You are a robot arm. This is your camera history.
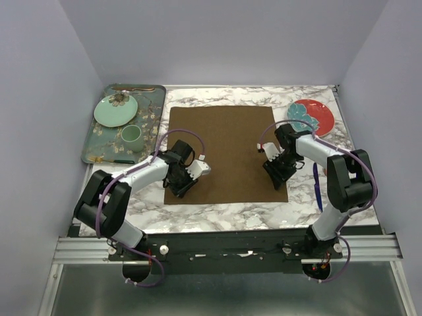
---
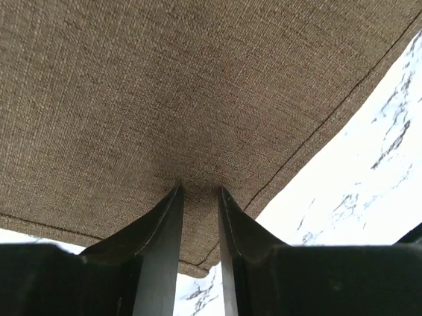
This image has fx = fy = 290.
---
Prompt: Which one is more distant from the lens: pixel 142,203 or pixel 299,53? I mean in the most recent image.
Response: pixel 142,203

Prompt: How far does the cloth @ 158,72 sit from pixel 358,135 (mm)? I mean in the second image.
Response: approximately 101 millimeters

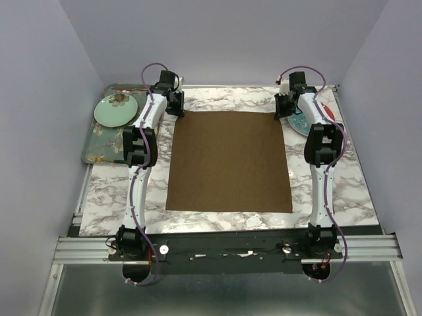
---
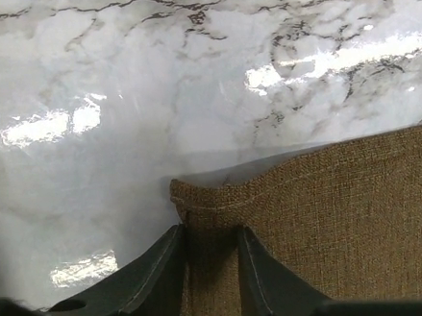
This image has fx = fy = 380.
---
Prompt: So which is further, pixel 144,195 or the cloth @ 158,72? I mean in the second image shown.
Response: pixel 144,195

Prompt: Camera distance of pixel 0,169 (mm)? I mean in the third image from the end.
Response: approximately 130 millimeters

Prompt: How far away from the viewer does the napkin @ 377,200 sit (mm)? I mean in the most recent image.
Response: approximately 159 millimeters

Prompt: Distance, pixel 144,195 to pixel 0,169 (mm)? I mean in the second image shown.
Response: approximately 65 millimeters

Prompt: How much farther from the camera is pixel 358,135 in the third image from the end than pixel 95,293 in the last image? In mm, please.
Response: 63 millimeters

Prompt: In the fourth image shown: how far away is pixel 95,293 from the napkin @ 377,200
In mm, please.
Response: approximately 126 millimeters

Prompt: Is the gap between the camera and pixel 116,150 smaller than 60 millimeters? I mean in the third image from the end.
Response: no

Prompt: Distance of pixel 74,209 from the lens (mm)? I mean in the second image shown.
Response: approximately 146 millimeters

